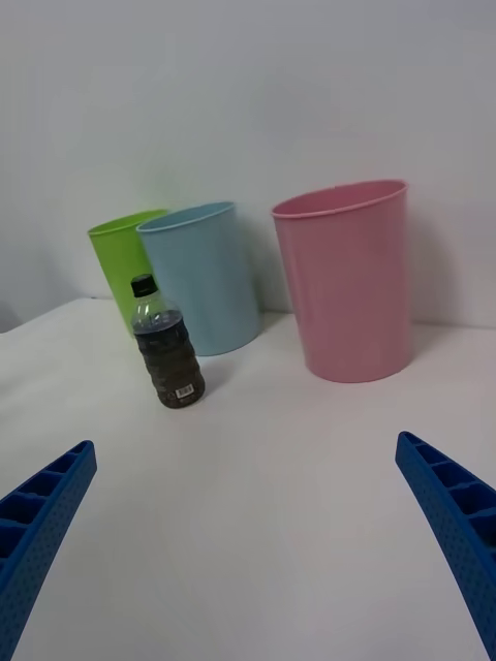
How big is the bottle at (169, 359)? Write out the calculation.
True size ≈ 18.4 cm
Edge pixels: (140, 277), (186, 406)
Size in pixels = √((186 − 140)² + (406 − 277)²) = 137 px
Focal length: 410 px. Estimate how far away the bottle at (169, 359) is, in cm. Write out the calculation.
Distance = focal length × true size ÷ size in pixels = 410 × 18.4 ÷ 137 = 55.1 cm
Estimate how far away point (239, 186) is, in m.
0.690
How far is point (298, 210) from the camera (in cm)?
55.6
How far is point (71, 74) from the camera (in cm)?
78.4
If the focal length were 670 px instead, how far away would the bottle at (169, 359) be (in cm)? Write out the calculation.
Distance = focal length × true size ÷ size in pixels = 670 × 18.4 ÷ 137 = 90.0 cm
